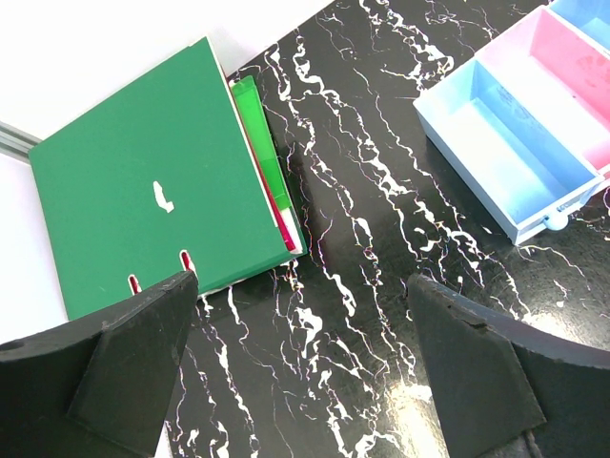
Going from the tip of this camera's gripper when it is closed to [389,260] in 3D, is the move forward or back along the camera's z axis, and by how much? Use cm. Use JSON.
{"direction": "forward", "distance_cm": 27.3}

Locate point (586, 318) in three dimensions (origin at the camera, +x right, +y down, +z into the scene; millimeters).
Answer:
(258, 79, 338)

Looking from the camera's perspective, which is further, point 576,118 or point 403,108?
point 403,108

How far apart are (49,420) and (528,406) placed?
0.089 meters

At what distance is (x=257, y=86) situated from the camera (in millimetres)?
569

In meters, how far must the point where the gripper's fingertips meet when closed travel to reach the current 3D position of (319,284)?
0.301

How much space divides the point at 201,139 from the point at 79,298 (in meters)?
0.260

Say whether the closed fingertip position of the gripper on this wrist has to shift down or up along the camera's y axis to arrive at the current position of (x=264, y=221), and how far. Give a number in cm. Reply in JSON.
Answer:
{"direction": "up", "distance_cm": 3.1}

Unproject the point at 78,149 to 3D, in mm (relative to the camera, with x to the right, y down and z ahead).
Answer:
(-302, -110, 488)

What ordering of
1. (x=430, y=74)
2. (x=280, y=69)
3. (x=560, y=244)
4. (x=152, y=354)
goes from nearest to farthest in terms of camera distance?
1. (x=152, y=354)
2. (x=560, y=244)
3. (x=430, y=74)
4. (x=280, y=69)

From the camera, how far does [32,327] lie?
431 millimetres

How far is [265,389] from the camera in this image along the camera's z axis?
1.441ft

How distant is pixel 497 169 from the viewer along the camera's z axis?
0.394 metres

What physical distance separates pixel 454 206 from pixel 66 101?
0.541 metres

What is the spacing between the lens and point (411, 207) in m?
0.428

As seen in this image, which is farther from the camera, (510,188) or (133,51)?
(133,51)

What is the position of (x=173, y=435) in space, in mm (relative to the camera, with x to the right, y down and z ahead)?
(-169, 259, 469)

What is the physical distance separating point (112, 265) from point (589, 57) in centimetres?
55.4

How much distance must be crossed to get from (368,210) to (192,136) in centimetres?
22.6

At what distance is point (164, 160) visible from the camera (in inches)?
17.51

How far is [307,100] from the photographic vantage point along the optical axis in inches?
20.70

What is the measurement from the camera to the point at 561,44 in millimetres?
359

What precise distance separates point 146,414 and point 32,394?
1.96 inches

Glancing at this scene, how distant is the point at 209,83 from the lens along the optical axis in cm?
43.5

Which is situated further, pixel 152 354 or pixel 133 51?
pixel 133 51

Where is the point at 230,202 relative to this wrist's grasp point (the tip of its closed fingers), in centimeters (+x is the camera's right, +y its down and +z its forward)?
(-8.3, -5.2, 26.5)

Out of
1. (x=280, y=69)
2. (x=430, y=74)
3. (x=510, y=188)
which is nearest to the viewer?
(x=510, y=188)
